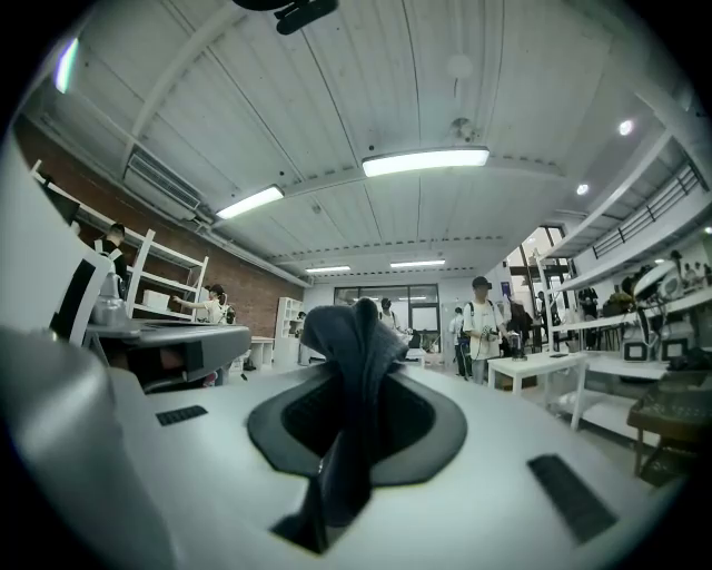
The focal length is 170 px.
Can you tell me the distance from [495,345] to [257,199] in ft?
11.289

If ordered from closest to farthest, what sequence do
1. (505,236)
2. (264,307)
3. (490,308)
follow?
(490,308) < (505,236) < (264,307)

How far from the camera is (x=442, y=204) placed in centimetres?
228.5

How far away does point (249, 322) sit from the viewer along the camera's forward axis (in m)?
3.671

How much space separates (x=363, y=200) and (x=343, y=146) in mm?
915

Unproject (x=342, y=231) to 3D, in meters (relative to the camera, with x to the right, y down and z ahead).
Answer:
(-0.357, -0.970, 3.178)

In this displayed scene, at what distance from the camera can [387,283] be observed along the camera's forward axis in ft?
17.468

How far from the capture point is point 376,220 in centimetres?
283.8

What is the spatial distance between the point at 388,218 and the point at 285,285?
152.55 inches

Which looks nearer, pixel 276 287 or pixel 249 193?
pixel 249 193

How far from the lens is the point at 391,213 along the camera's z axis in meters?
2.609

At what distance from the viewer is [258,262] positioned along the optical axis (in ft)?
12.212

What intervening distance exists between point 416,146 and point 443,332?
449.9 centimetres

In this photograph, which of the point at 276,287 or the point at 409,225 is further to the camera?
the point at 276,287

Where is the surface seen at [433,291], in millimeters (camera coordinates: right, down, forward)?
(2290, 329, 5005)

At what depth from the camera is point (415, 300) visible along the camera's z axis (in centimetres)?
505.9

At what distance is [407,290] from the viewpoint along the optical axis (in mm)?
5195

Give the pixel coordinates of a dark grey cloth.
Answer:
[350, 412]
